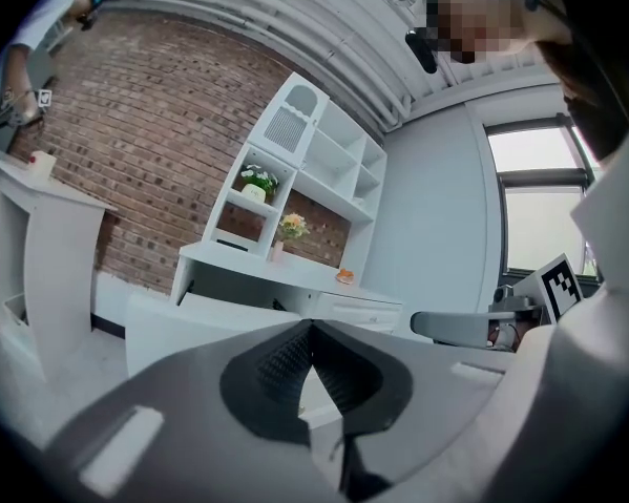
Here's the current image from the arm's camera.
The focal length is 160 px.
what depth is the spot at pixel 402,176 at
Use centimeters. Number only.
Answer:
147.9
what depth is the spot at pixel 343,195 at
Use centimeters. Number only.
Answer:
105.8
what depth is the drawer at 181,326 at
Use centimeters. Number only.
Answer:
28.4
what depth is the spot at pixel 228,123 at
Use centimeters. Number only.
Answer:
80.0
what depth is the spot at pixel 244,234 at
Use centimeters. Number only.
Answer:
95.7
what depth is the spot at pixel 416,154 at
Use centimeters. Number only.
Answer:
138.0
